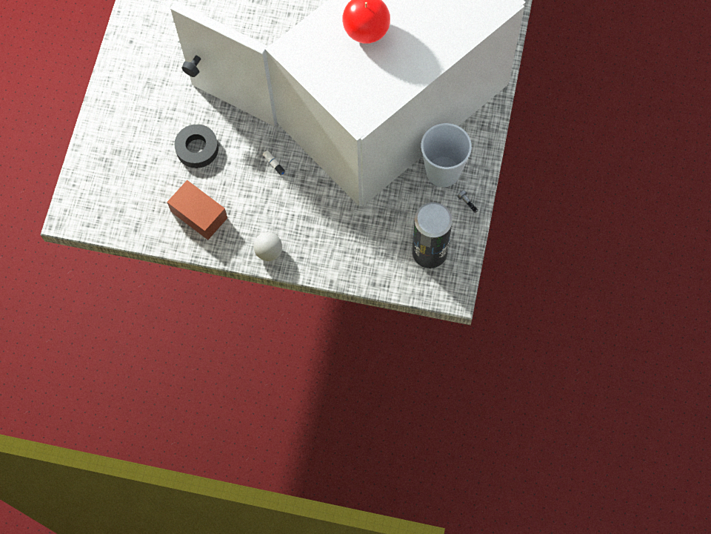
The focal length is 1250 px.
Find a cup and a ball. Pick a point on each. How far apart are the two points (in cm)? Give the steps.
Cup: pixel (445, 153), depth ~ 191.2 cm
Ball: pixel (267, 246), depth ~ 183.5 cm
Gap in the image plane ~ 30.4 cm
Depth gap = 191.2 - 183.5 = 7.7 cm
Straight-line distance = sqrt(gap in the image plane**2 + depth gap**2) = sqrt(30.4**2 + 7.7**2) = 31.4 cm
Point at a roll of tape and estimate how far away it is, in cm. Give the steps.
Position in the image: (193, 135)
Opposite edges: (176, 152), (216, 139)
Span in the image = sqrt((216 - 176)**2 + (152 - 139)**2) = 42 px
Physical span ~ 6.5 cm
Depth = focal length * physical span / span in the image = 1250 * 6.5 / 42 = 193.5 cm
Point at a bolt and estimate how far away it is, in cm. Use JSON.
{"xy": [466, 200], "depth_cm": 188.8}
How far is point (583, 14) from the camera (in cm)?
277.9
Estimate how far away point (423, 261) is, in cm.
183.7
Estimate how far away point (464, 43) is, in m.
1.735
